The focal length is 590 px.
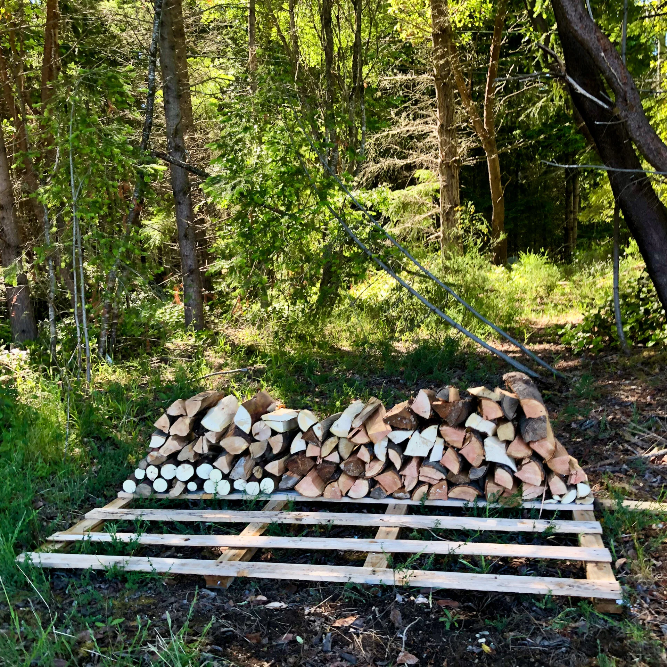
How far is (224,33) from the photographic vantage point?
10.5 metres

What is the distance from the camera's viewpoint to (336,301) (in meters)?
7.36

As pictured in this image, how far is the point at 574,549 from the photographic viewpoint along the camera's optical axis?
9.74ft

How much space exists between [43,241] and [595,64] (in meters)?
5.77

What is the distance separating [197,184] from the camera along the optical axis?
8.13 metres

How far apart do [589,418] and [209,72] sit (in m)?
7.21

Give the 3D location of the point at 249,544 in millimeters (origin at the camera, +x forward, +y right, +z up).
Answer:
(3318, -471, -1188)

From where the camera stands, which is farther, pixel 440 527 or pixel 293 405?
pixel 293 405

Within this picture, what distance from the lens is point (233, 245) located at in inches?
270

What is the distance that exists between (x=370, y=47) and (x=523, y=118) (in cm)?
536

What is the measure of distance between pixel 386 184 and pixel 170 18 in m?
3.37

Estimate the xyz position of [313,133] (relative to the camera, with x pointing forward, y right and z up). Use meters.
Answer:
(7.22, -0.24, 2.45)

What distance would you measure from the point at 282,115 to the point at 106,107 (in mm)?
2075

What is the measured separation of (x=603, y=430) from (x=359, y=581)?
2.50 meters

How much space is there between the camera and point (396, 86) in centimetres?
1241

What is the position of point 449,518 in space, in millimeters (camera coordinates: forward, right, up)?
(3398, 667, -1069)

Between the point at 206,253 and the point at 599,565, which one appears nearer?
the point at 599,565

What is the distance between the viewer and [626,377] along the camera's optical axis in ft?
18.0

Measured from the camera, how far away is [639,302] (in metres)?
6.27

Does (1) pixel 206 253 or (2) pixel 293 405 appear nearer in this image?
(2) pixel 293 405

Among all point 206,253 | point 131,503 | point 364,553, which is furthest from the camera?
point 206,253

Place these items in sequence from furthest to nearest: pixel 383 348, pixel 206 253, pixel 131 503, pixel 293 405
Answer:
1. pixel 206 253
2. pixel 383 348
3. pixel 293 405
4. pixel 131 503

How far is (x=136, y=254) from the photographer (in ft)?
20.2
